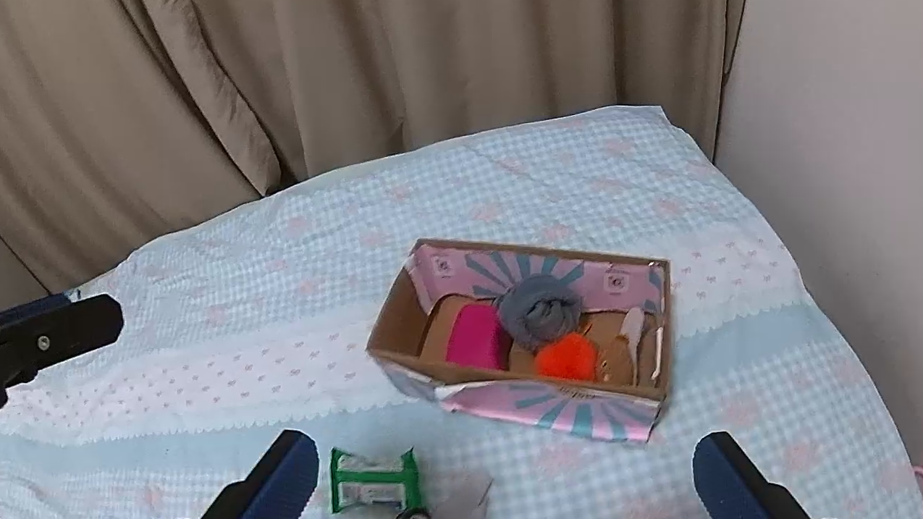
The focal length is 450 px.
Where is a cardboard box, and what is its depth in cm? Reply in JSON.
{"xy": [444, 274], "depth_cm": 56.8}
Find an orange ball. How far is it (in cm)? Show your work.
Pixel: (572, 359)
Edge pixels: (537, 352), (597, 358)
Size in the image = √((597 - 537)² + (358 - 352)²) = 60 px
Real size ≈ 6.3 cm
Depth = focal length · real size / size in the image = 450 · 6.3 / 60 = 47.2 cm
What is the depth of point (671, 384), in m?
0.475
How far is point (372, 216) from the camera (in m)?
0.722
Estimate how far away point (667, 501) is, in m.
0.394
